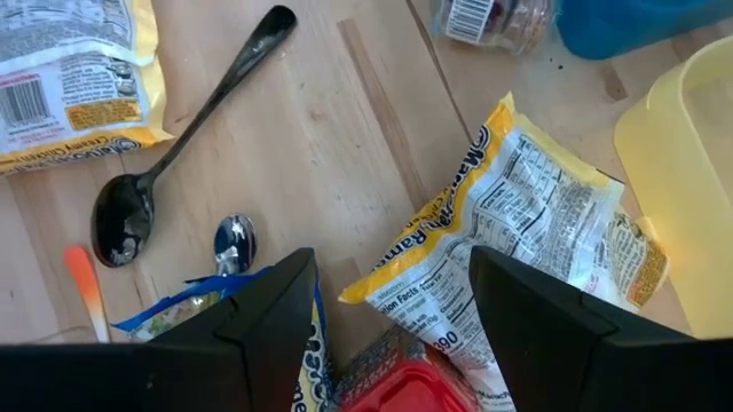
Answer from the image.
[request] need distance the red package seen at (x=395, y=389) to the ramen packet seen at (x=504, y=229)
In cm, please. Roughly is fine. Reply in plain English.
[reply] Taking depth into account, the red package seen at (x=395, y=389) and the ramen packet seen at (x=504, y=229) are 8 centimeters apart.
[request] depth from camera for the ramen packet seen at (x=504, y=229)
In cm, please. Roughly is fine. Reply in plain English.
[reply] The distance between the lens and the ramen packet seen at (x=504, y=229) is 16 centimeters.
[request] Checking: how far is the red package seen at (x=395, y=389) from my camera right now, in cm? Roughly is fine. Reply in plain English.
[reply] The red package seen at (x=395, y=389) has a depth from the camera of 14 centimeters.
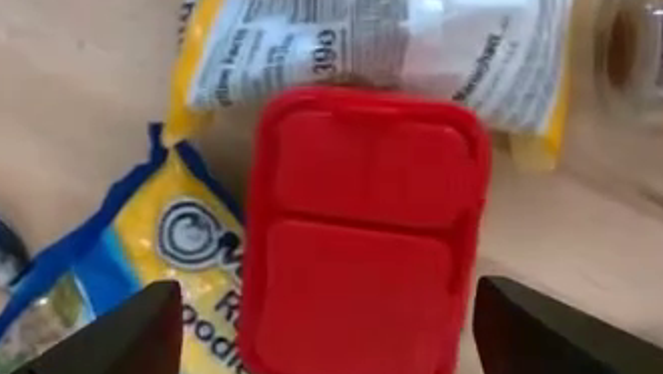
[request] need distance the surface at (x=643, y=294) to the red box seen at (x=366, y=240)
In cm, please. Roughly is fine. Reply in plain English.
[reply] Taking depth into account, the surface at (x=643, y=294) and the red box seen at (x=366, y=240) are 12 centimeters apart.
[request] depth from camera for the red box seen at (x=366, y=240)
In cm, please. Roughly is fine. Reply in plain English.
[reply] The distance between the lens and the red box seen at (x=366, y=240) is 13 centimeters.
[request] Checking: how far is the surface at (x=234, y=97) from my camera right now, in cm? Roughly is fine. Reply in plain English.
[reply] The surface at (x=234, y=97) has a depth from the camera of 16 centimeters.
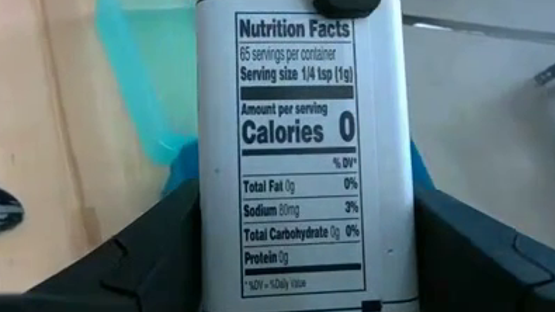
[request] need distance the surface at (x=496, y=174) to the nutrition label seen at (x=299, y=158)
In cm, please. Roughly is fine. Reply in plain English.
[reply] Taking depth into account, the surface at (x=496, y=174) and the nutrition label seen at (x=299, y=158) are 228 centimeters apart.
[request] depth from camera for the nutrition label seen at (x=299, y=158)
In cm, please. Roughly is fine. Reply in plain English.
[reply] The distance between the lens and the nutrition label seen at (x=299, y=158) is 9 centimeters.
[request] Checking: how far is the surface at (x=131, y=69) from my camera right now, in cm? Roughly is fine. Reply in plain English.
[reply] The surface at (x=131, y=69) has a depth from the camera of 37 centimeters.
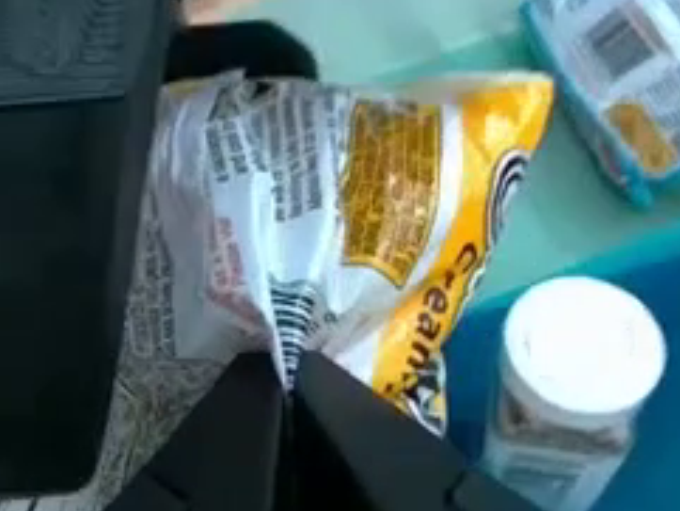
[request] need distance the crinkly yellow-and-white food bag seen at (x=334, y=230) to the surface at (x=12, y=297)
In cm, please. Roughly is fine. Reply in plain English.
[reply] Taking depth into account, the crinkly yellow-and-white food bag seen at (x=334, y=230) and the surface at (x=12, y=297) are 4 centimeters apart.
[request] depth from camera for the crinkly yellow-and-white food bag seen at (x=334, y=230)
In cm, please. Roughly is fine. Reply in plain English.
[reply] The distance between the lens and the crinkly yellow-and-white food bag seen at (x=334, y=230) is 10 centimeters.
[request] Checking: how far is the surface at (x=478, y=49) from my camera right now, in cm? Roughly is fine. Reply in plain English.
[reply] The surface at (x=478, y=49) has a depth from the camera of 50 centimeters.
